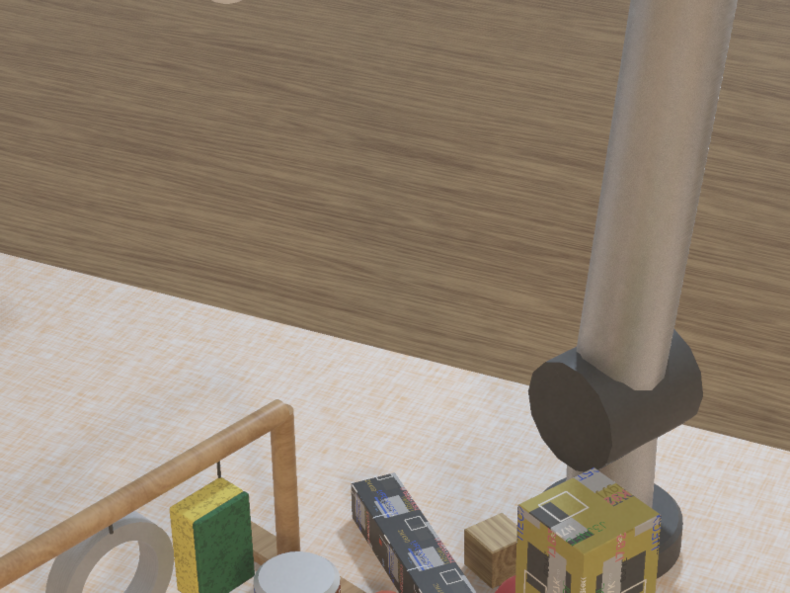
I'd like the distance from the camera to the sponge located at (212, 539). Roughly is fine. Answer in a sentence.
It's roughly 1.5 m from the lens.
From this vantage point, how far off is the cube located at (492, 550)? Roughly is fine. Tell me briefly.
Depth: 1.6 m.
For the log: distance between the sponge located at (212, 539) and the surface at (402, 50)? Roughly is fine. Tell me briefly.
Just about 3.0 m.
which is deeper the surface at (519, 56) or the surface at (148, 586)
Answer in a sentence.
The surface at (519, 56) is more distant.
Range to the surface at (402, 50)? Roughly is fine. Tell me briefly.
About 4.3 m.
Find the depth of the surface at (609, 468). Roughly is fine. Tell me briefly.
About 1.6 m.
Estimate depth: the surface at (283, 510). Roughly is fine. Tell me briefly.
Somewhere near 1.6 m.
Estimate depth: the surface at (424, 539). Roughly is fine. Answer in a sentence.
I'd estimate 1.6 m.
